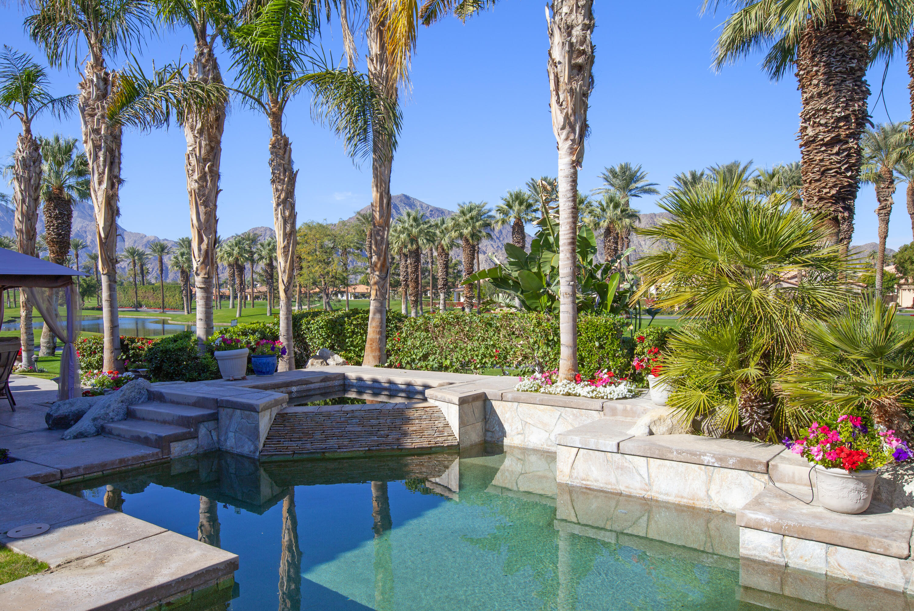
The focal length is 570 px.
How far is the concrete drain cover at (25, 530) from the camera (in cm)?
435.9
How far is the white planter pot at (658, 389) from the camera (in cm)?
683.6
